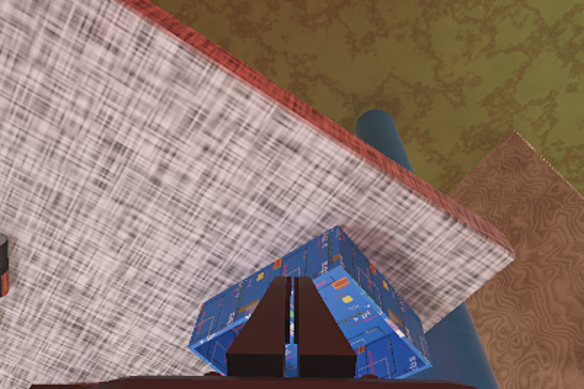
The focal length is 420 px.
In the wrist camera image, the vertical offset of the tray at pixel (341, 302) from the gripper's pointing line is 0.121 m down.
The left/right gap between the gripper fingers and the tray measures 0.033 m to the right.
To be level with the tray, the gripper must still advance 0.117 m.
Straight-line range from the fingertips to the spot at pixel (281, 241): 0.140 m.
